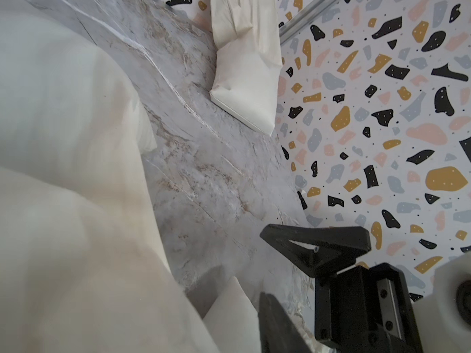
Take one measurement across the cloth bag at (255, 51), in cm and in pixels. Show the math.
True size ≈ 13.5 cm
Endpoints: (217, 51), (280, 51)
Apparent size = 280 - 217 = 63 px
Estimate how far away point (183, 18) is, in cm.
45.4
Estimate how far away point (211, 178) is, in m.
0.37
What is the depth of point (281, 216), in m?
0.51
